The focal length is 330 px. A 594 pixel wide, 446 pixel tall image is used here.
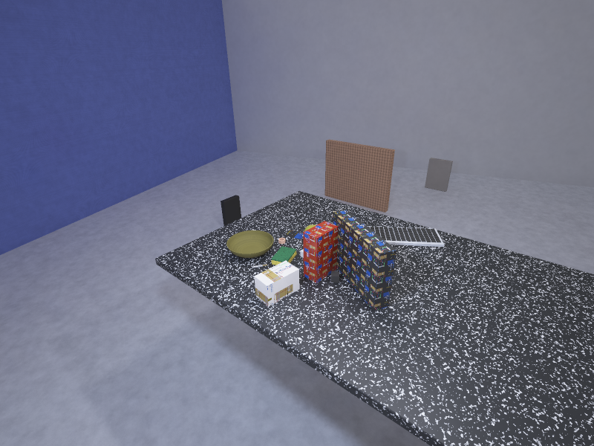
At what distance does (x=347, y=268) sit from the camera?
107.5 cm

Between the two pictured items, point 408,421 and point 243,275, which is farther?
point 243,275

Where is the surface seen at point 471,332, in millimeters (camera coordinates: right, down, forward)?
(468, 295, 881)

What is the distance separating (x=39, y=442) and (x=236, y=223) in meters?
1.168

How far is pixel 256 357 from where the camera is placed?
1.654 m

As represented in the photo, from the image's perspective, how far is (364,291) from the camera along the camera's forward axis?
0.990 m

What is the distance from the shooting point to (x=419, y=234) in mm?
1329

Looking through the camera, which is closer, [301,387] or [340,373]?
[340,373]

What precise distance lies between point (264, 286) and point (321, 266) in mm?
214

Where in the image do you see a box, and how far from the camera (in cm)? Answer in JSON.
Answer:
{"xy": [364, 259], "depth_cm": 95.5}

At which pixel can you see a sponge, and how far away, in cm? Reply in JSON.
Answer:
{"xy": [284, 255], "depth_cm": 119.4}

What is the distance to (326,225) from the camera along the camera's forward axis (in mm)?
1077

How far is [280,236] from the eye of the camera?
53.83 inches

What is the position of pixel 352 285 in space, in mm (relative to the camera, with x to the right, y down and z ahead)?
(180, 204, 1066)

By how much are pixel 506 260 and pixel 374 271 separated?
1.972ft

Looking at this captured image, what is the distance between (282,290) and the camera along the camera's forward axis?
1.003 meters

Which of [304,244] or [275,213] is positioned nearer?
[304,244]

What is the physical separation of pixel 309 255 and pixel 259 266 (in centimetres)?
21.2

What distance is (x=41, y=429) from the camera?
135.5cm
